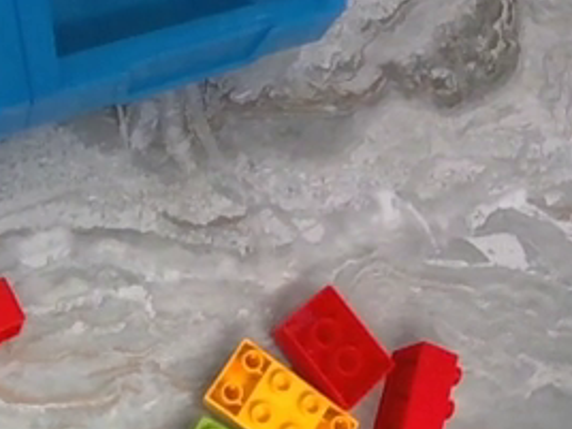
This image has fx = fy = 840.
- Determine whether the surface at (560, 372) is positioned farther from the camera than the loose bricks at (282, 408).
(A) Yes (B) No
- A
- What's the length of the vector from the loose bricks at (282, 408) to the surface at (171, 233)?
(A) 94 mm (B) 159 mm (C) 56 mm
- A
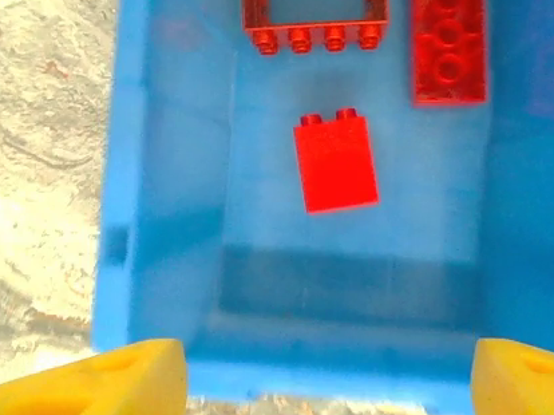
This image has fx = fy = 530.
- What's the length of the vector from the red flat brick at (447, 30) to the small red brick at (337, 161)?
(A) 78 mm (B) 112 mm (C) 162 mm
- A
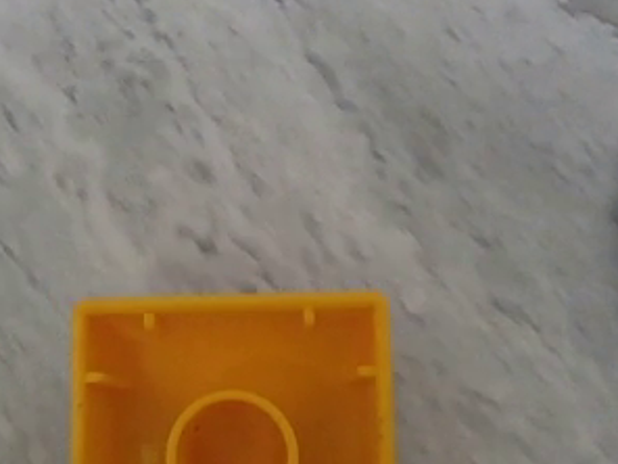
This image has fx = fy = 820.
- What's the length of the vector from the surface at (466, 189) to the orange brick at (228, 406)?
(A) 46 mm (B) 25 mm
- A
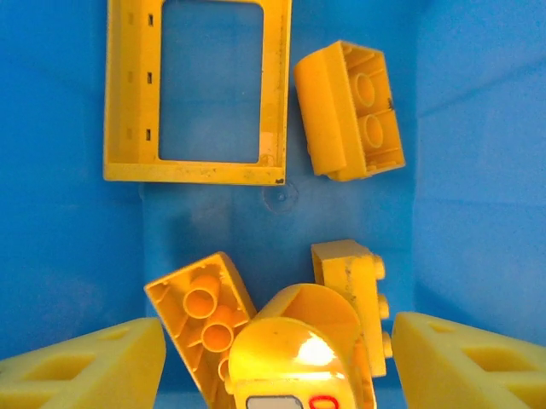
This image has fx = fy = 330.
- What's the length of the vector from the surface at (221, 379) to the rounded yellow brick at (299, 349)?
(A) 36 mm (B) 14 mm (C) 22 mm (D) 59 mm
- D
